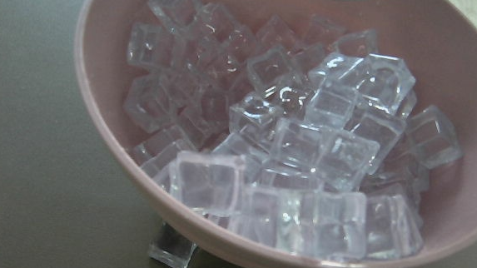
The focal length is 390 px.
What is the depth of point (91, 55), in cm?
14.9
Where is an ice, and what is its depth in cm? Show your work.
Pixel: (431, 136)
Endpoints: (422, 110), (441, 164)
Size in pixels = √((441 - 422)² + (164 - 110)²) = 57 px
Actual size ≈ 2.9 cm
Distance = focal length × actual size / size in pixels = 390 × 2.9 / 57 = 19.8 cm
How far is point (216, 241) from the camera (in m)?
0.115
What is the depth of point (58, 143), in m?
0.237
